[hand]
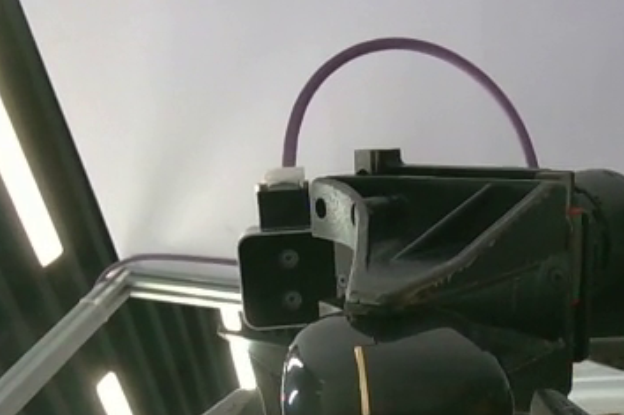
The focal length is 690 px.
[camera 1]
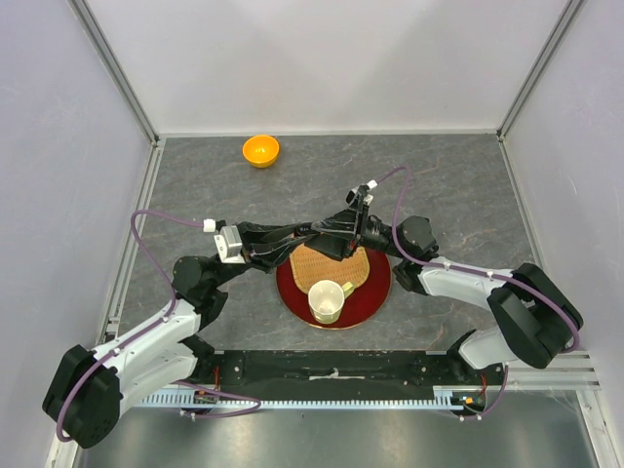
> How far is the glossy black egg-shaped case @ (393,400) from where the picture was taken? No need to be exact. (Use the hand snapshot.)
Maybe 12 cm.
